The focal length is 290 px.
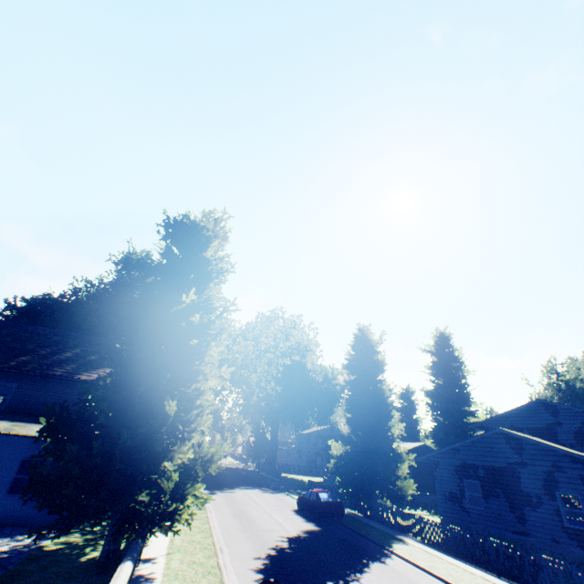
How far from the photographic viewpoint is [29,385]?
62.7 feet

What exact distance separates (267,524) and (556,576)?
13.6 metres

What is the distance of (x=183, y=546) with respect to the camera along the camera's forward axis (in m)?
12.2

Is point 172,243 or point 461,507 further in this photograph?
point 461,507

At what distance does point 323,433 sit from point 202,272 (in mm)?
65604

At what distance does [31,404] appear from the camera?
18.7 metres

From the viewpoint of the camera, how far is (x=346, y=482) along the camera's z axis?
2328 cm

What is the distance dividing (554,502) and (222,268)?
22.5 meters

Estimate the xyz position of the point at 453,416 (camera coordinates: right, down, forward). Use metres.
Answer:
(24.29, 18.78, 44.03)

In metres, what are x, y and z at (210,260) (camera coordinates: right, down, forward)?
(-4.08, -1.57, 14.58)

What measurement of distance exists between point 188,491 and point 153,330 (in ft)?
19.9

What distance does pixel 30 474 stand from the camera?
10.3 meters

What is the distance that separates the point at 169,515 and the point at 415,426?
53106mm

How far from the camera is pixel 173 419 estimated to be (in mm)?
11633

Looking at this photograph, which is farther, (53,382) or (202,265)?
(53,382)

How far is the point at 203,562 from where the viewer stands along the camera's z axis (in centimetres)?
1077

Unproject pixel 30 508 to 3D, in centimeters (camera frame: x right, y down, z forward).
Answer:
(-1186, 983, 1325)

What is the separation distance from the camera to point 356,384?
27297 millimetres

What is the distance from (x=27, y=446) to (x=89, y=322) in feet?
65.8

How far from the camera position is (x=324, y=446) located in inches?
1754

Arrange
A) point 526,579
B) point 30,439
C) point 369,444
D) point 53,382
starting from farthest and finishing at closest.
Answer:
point 369,444, point 53,382, point 30,439, point 526,579

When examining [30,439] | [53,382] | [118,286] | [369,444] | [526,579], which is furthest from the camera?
[118,286]

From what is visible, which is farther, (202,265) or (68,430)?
(202,265)
